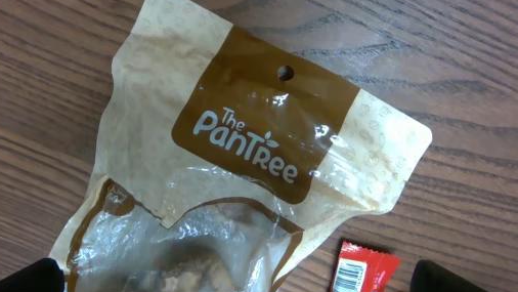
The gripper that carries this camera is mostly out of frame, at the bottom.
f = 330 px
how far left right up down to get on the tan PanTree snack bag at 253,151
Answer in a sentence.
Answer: Along its own axes, the gripper should go toward the tan PanTree snack bag by 1.1 cm right and 0.8 cm up.
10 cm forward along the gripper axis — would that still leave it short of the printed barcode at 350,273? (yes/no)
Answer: No.
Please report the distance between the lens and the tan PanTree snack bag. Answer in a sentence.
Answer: In camera coordinates, the tan PanTree snack bag has a depth of 15.4 cm.
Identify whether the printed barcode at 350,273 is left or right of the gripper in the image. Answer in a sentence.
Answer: The side of the gripper that the printed barcode at 350,273 is on is the right.
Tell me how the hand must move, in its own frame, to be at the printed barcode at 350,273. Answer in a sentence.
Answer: The gripper should go 6.8 cm right, 6.9 cm down and 7.1 cm forward.
